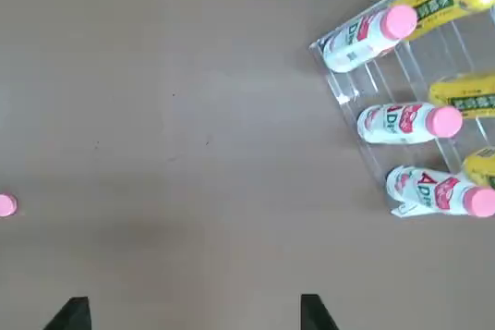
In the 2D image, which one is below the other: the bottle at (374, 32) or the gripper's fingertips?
the gripper's fingertips

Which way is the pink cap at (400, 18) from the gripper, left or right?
right

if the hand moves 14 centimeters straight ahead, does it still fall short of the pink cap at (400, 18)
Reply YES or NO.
YES

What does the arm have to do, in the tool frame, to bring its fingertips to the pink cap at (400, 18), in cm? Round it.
right by 23; up by 21; forward by 30

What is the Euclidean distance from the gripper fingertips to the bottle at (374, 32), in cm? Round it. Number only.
44

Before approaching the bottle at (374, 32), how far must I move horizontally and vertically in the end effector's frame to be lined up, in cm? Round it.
right by 21; up by 20

